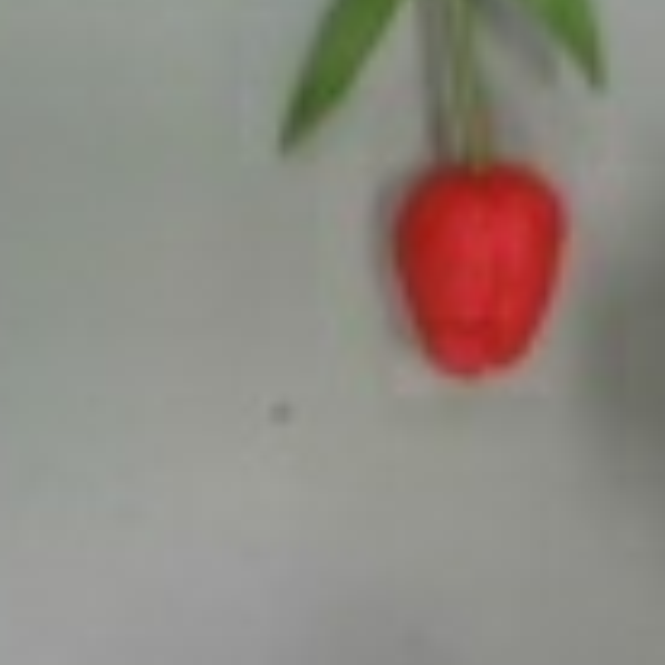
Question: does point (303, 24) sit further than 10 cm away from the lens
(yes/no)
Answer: Yes.

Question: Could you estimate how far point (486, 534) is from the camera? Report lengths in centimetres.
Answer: 35.0 cm.

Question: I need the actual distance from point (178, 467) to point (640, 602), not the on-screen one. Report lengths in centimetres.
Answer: 11.8 cm.

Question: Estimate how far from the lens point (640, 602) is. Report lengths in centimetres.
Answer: 35.7 cm.

